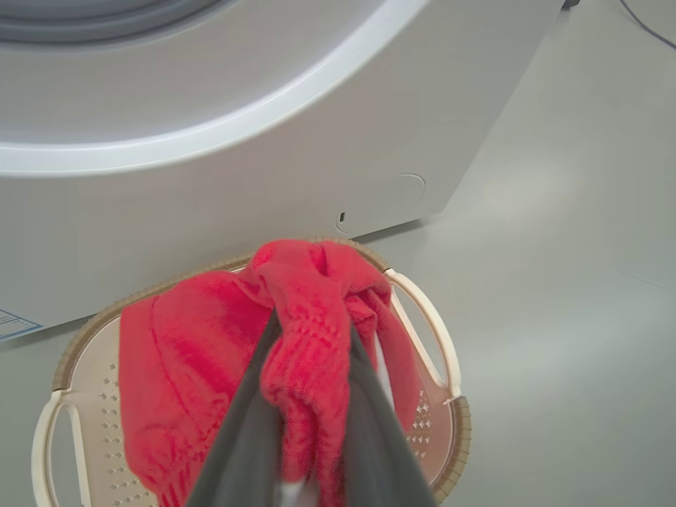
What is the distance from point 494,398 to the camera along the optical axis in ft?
1.25

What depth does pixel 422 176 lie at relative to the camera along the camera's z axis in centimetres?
36.7

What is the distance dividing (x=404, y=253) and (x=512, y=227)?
0.524ft

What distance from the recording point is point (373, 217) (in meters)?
0.41

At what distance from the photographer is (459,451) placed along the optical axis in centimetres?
23.1

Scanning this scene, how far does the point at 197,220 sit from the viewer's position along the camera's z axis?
28.5 cm

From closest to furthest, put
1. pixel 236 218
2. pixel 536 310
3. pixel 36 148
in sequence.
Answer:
pixel 36 148, pixel 236 218, pixel 536 310

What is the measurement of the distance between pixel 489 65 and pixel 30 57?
289mm

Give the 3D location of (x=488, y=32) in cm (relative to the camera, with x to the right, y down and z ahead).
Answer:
(9.9, -14.6, 23.0)

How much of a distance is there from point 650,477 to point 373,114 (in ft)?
1.46

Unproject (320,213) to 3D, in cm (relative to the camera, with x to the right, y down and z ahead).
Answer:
(-1.8, -4.0, 35.1)

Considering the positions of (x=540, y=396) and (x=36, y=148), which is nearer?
(x=36, y=148)

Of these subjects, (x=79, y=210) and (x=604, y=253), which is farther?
(x=604, y=253)

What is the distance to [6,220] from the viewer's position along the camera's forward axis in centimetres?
20.4

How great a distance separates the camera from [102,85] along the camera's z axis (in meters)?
0.18

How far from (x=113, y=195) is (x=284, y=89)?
0.14 m

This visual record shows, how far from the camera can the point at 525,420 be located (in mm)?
372

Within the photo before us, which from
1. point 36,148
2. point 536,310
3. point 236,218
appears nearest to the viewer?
point 36,148

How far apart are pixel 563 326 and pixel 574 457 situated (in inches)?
5.40

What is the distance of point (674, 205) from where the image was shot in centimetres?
53.4

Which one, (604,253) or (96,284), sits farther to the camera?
(604,253)

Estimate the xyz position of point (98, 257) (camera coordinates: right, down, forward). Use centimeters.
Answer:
(-20.5, 0.4, 27.5)

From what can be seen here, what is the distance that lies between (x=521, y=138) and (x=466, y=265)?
27.2 cm
